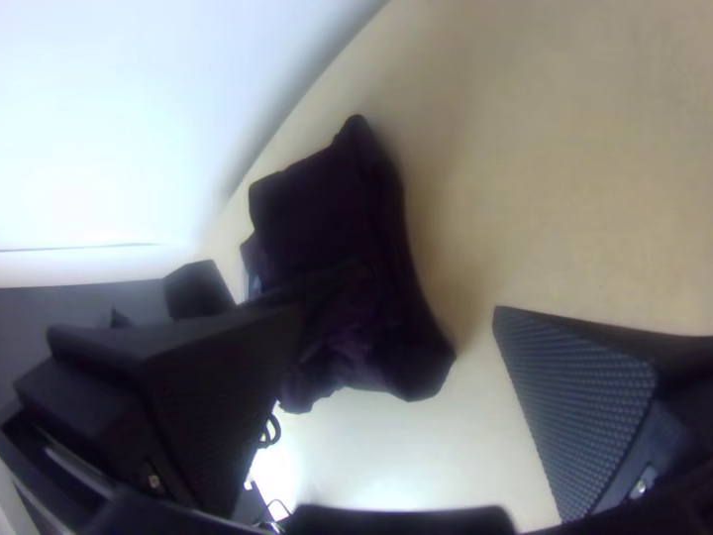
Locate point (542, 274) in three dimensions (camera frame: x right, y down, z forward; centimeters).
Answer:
(11.7, 0.7, 19.3)

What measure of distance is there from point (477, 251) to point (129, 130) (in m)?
0.70

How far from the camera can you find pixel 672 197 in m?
0.12

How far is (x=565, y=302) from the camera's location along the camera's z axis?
0.18 metres

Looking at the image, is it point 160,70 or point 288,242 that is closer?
point 288,242

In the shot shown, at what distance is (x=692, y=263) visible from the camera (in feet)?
0.38

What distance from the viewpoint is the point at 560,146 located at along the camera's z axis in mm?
170

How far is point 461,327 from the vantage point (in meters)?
0.24

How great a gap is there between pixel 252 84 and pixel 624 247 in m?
0.64

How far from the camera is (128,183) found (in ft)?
2.43

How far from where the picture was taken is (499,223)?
0.695 ft

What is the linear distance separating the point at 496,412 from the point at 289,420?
378 millimetres

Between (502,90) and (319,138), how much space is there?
0.712 feet

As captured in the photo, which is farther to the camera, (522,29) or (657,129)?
(522,29)

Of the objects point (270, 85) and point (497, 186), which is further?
point (270, 85)

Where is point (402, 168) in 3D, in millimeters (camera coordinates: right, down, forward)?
(37, -81, 271)

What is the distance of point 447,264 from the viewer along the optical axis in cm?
24.9

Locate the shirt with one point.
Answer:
[351,268]
